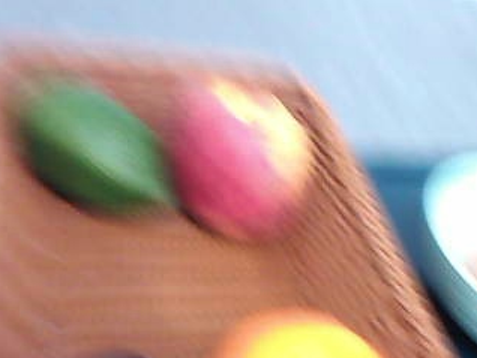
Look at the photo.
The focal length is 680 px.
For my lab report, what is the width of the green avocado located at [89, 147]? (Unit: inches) Approximately 2.6 in.
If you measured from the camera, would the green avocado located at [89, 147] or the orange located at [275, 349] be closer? The orange is closest.
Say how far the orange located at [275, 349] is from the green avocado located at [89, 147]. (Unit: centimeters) The distance is about 15.1 cm.
